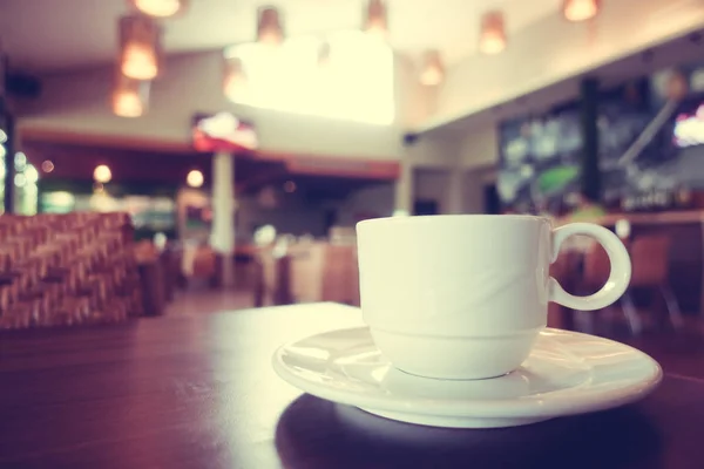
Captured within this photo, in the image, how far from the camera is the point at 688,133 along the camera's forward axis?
19.0 feet

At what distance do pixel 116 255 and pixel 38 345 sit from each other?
0.53 meters

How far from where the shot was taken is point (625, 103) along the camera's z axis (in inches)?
258

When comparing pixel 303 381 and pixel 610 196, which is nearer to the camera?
pixel 303 381

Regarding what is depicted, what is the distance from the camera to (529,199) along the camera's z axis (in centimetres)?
827

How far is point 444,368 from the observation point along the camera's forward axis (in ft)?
1.37

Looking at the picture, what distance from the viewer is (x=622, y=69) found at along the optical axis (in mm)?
6059

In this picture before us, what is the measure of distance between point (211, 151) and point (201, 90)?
102 centimetres

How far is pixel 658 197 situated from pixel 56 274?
6.32 m

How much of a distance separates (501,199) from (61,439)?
9.09 meters

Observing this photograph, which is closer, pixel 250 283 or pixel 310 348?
pixel 310 348

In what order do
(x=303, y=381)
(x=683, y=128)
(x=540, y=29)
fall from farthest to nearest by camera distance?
(x=540, y=29), (x=683, y=128), (x=303, y=381)

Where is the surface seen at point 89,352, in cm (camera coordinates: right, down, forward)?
(-32, 14, 63)

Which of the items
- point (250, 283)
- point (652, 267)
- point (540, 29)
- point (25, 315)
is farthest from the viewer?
point (250, 283)

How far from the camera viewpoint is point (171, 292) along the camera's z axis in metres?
7.00

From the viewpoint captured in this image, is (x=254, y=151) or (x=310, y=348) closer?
(x=310, y=348)

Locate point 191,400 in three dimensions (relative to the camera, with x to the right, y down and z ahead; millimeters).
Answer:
(-131, 136, 425)

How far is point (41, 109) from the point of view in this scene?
7.59m

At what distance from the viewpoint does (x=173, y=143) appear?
843 centimetres

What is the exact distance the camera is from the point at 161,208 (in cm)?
1191

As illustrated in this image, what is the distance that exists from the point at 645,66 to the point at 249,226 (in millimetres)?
9648

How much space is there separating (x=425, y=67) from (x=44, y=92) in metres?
5.55

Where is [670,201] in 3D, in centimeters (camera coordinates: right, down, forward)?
(347, -36, 564)
